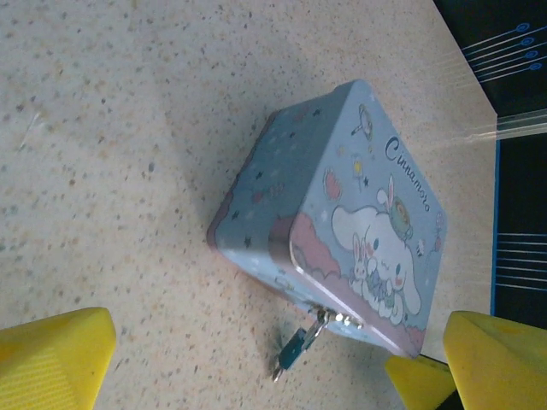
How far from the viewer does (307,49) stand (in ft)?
0.95

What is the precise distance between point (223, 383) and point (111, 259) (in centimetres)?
11.2

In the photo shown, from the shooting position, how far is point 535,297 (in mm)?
653

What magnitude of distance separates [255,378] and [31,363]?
198 millimetres

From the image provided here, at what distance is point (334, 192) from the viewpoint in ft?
0.60

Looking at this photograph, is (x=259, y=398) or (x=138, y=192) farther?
(x=259, y=398)

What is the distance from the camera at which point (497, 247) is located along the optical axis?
2.376 ft

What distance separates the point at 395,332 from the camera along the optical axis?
0.22m

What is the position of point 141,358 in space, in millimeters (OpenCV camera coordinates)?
(-72, 84, 181)

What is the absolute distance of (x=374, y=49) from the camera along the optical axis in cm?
37.1

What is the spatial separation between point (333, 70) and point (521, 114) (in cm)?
65.7

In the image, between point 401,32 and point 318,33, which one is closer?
point 318,33

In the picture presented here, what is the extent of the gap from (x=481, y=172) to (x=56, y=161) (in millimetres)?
698

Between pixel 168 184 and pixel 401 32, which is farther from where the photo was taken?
pixel 401 32

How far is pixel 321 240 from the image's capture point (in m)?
0.17

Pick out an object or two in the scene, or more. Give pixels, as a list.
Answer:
- hasp [329,320]

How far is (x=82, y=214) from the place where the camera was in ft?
0.54

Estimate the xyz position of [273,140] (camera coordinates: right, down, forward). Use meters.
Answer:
(0.000, -0.044, 0.228)
